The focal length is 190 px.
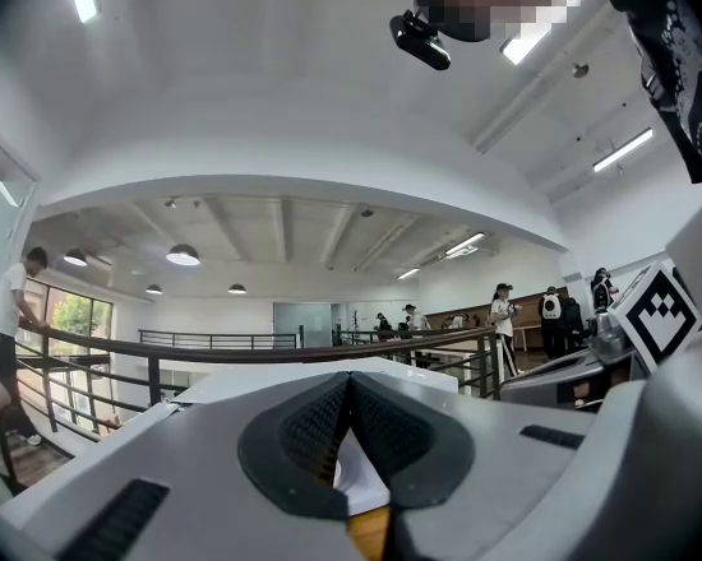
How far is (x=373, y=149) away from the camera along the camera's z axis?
1.548 metres

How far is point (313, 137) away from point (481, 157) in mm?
2379

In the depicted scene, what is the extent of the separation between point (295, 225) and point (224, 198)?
1587 millimetres

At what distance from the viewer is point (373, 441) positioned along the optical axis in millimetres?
80

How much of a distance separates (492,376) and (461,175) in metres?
2.131

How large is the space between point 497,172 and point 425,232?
2181mm

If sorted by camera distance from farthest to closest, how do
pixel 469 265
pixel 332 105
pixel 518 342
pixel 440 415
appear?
pixel 469 265 → pixel 518 342 → pixel 332 105 → pixel 440 415

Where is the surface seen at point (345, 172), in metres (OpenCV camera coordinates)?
(-0.043, -0.833, 1.372)

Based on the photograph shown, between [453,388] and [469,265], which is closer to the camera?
[453,388]

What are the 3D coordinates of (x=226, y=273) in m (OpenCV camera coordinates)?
(-3.437, -0.197, 4.785)

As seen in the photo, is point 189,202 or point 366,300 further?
point 366,300

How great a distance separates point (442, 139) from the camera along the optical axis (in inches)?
77.22

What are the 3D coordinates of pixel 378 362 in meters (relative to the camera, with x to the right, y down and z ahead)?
(0.070, 0.211, 0.469)

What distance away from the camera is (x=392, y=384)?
0.092 m

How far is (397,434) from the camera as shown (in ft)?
0.229

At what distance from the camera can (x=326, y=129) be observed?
1.454 m

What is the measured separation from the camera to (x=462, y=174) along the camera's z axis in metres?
1.898

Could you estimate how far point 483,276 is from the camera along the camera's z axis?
4.393 metres

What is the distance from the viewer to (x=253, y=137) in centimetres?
123.2

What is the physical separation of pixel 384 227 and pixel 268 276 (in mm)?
3358

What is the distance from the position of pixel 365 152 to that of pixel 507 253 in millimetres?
4427

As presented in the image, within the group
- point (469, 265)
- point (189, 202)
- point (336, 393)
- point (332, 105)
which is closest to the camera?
point (336, 393)

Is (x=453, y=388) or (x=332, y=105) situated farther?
(x=332, y=105)
